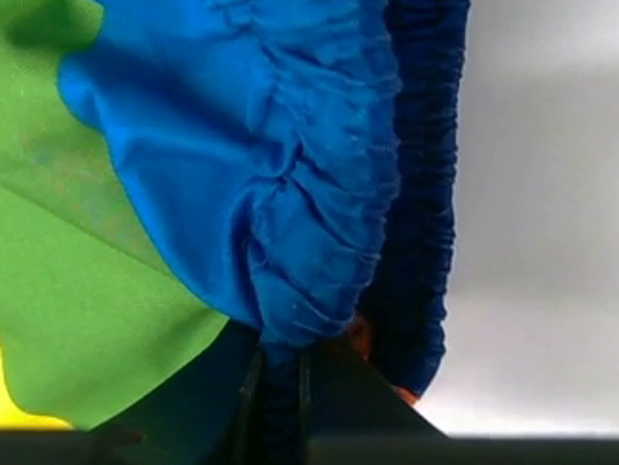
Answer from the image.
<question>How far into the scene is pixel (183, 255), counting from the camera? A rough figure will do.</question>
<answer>Approximately 135 mm</answer>
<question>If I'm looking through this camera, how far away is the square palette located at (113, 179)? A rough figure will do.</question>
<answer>I don't see a square palette.</answer>
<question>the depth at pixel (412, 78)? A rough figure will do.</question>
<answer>Approximately 135 mm</answer>
